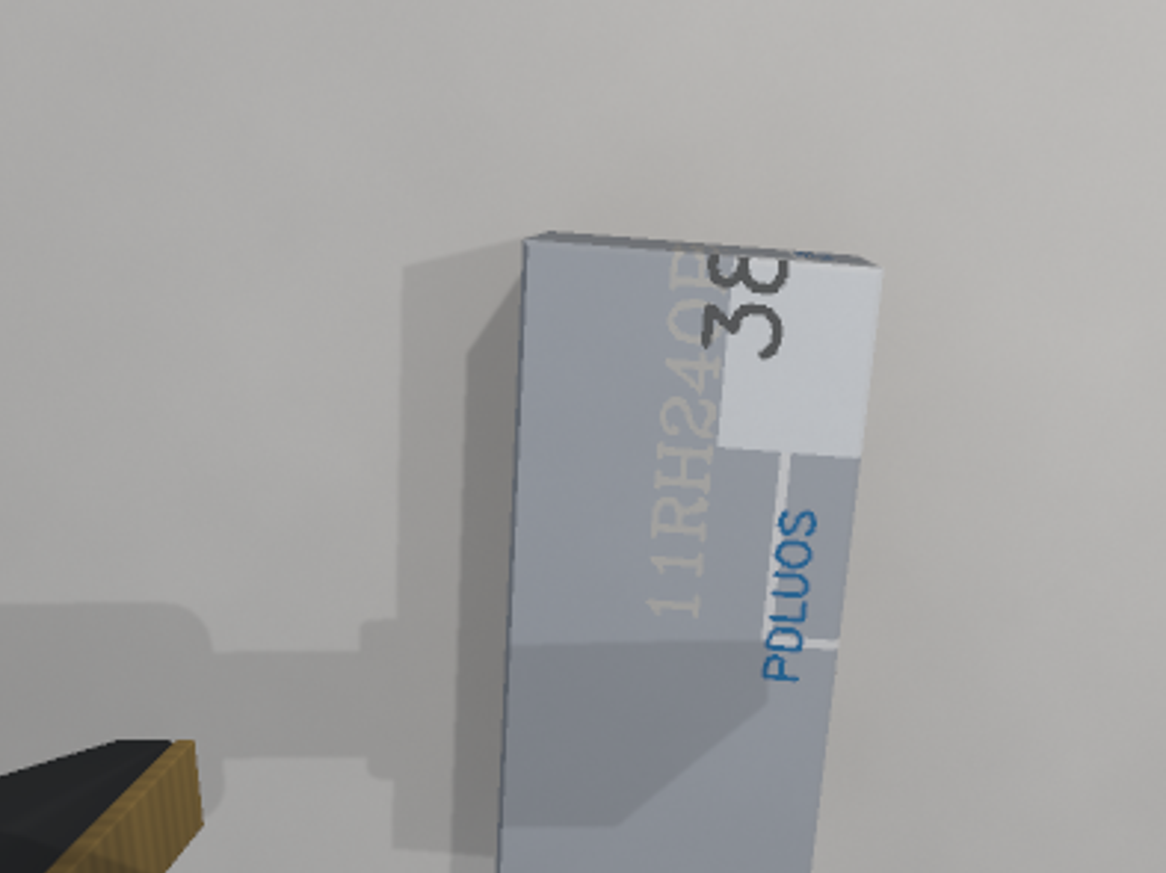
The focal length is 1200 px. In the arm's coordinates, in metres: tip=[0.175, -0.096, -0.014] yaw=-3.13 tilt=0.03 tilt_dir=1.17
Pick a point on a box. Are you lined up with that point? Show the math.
Box: pixel (676, 572)
Going straight down, the gripper lands at: (695, 584)
Gap right in the image ≈ -0.002 m
Gap up in the image ≈ 0.001 m
Image right, in the arm's axes = (cos(yaw), sin(yaw)) = (cos(-3.13), sin(-3.13)) = (-1.000, -0.012)
Image up, in the arm's axes = (-sin(yaw), cos(yaw)) = (0.012, -1.000)
Move = gap right · image right + gap up · image up = -0.002 · (-1.000, -0.012) + 0.001 · (0.012, -1.000) = (0.002, -0.001) m
Goal = tip + move = (0.175, -0.096) + (0.002, -0.001) = (0.177, -0.097) m
Length of the move = √(0.002² + (-0.001)²) = 0.002 m
Lined up (within 0.02 m)? 0.002 < 0.02, so yes
